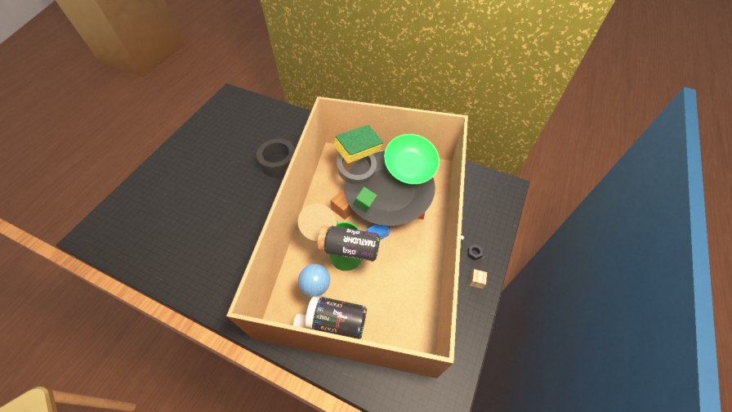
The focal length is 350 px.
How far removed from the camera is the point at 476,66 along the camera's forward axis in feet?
3.69

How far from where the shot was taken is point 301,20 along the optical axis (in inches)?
50.20

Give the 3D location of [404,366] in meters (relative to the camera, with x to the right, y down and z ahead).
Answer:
(0.076, 0.313, 0.689)

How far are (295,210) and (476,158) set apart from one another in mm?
846

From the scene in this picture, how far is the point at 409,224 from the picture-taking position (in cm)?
92.4

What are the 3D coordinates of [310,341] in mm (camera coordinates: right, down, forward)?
(-106, 255, 667)

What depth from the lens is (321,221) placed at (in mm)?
796

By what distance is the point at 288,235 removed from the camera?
0.88 metres

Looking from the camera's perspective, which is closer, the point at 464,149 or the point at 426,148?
the point at 464,149

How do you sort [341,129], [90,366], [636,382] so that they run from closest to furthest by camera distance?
[636,382] → [341,129] → [90,366]

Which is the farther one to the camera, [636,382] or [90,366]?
[90,366]

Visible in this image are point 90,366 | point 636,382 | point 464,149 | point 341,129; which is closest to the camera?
point 636,382

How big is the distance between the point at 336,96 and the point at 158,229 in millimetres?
880

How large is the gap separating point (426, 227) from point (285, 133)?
537 millimetres

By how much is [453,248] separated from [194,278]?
611 millimetres

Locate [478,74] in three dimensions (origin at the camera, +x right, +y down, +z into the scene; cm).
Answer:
(36.4, -42.4, 114.4)

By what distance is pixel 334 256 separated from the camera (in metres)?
0.80

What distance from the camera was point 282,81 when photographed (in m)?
1.57

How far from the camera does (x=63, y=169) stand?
2013 millimetres

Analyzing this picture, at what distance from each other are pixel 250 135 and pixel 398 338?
753mm

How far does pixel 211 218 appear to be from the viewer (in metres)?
0.94

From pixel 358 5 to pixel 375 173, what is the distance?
1.940 ft
